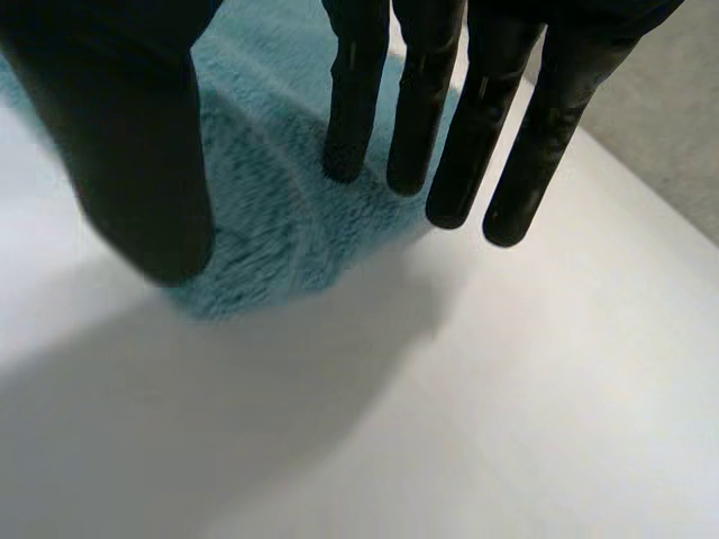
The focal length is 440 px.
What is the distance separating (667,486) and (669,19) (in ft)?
1.692

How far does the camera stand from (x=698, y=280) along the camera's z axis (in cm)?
39.7

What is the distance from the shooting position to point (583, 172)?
0.469 m

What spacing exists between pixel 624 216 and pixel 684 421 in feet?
0.807

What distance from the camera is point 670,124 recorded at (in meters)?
0.524

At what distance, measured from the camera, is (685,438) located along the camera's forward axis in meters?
0.229

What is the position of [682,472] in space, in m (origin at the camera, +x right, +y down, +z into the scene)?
(0.161, 0.102, 0.216)

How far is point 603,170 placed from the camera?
1.669ft

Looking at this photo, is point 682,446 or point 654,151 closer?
point 682,446

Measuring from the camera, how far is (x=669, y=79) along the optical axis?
510mm

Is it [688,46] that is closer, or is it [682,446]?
[682,446]

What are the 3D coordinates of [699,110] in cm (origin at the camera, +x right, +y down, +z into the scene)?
(39.6, -17.9, 50.5)

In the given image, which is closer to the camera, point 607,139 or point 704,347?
point 704,347

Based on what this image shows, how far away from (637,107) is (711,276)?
23.2cm

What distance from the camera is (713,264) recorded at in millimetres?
463

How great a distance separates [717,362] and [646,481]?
14.8cm

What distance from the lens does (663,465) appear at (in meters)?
0.214

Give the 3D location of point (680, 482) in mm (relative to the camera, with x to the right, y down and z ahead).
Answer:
(157, 105, 212)

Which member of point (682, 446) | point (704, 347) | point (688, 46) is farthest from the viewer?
point (688, 46)

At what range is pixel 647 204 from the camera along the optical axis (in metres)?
0.498

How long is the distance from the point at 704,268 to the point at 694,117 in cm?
19.8

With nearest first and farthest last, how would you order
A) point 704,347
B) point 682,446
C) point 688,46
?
point 682,446 → point 704,347 → point 688,46

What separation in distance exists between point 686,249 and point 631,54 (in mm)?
246
